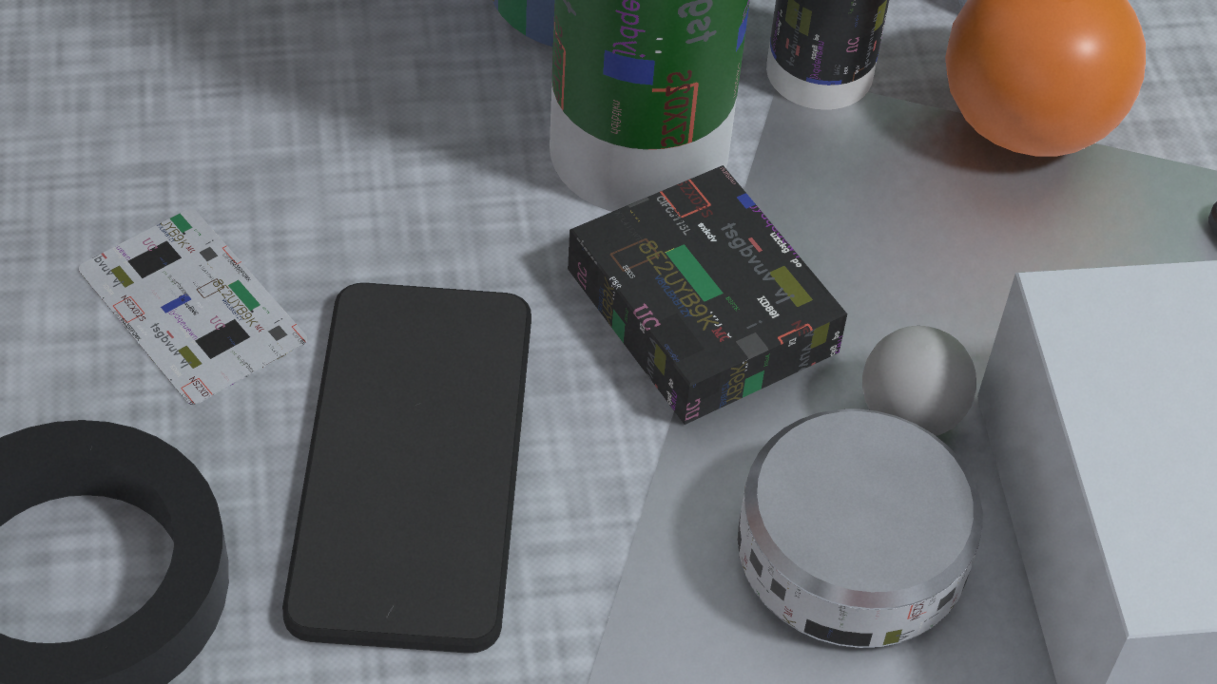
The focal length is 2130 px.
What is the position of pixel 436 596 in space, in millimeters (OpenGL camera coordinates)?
(-61, -90, -755)

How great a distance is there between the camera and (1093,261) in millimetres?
877

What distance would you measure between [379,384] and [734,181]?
16.6cm

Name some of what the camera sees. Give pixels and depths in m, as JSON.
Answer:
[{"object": "phone", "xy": [411, 470], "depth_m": 0.788}, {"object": "can", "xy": [859, 527], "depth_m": 0.749}]

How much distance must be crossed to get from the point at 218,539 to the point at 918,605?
24.5cm

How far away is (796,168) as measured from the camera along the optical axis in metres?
0.901

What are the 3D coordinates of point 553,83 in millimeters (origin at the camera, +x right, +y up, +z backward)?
(-22, 105, -863)

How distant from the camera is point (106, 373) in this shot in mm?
818

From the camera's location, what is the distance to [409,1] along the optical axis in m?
0.953

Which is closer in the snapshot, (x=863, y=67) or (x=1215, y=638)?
(x=1215, y=638)

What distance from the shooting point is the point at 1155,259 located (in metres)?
0.879

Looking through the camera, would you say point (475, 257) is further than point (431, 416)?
Yes

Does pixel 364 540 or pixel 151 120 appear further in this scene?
pixel 151 120

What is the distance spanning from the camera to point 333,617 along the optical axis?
0.748 m

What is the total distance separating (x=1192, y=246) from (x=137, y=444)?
0.434m

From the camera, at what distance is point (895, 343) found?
2.609 feet

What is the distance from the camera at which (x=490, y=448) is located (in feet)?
2.609

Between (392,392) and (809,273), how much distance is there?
168mm
